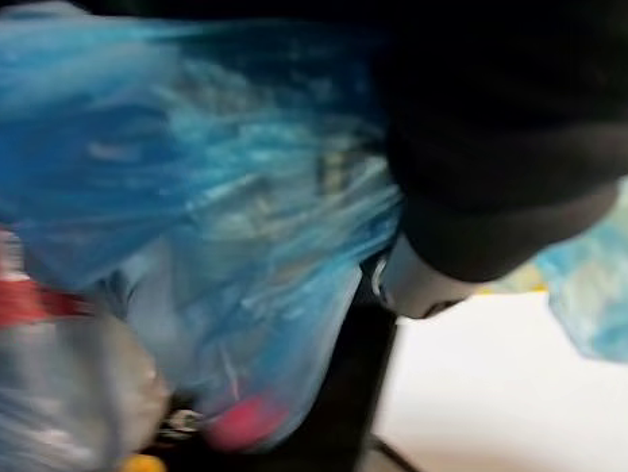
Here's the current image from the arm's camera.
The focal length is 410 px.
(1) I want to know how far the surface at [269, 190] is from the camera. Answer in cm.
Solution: 10 centimetres from the camera.
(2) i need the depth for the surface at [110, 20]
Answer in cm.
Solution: Close to 8 centimetres.
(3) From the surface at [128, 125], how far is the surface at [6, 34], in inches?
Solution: 1 inch or so.
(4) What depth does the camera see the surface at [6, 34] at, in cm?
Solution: Estimated at 8 centimetres.
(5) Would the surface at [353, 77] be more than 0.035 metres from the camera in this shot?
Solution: yes
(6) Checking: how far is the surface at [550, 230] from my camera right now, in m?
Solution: The camera is 0.08 metres from the surface at [550, 230].
